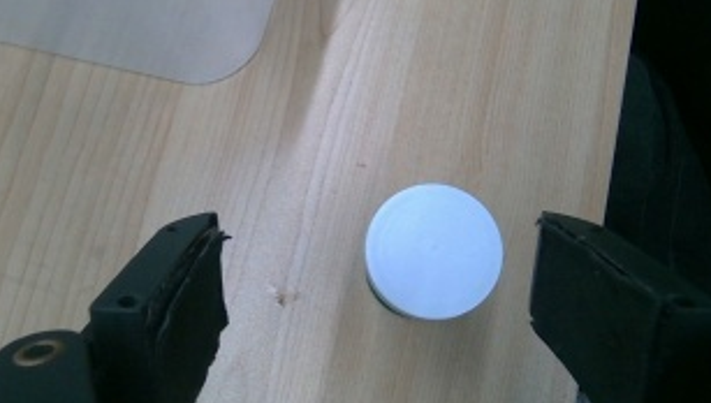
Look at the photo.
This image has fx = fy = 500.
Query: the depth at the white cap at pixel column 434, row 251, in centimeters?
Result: 14.8 centimeters
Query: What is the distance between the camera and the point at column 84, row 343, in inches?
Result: 2.6 inches
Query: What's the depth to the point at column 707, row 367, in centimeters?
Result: 7.1 centimeters
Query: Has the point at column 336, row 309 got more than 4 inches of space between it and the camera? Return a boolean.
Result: true
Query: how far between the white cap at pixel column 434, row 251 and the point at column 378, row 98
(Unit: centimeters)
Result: 9.2 centimeters
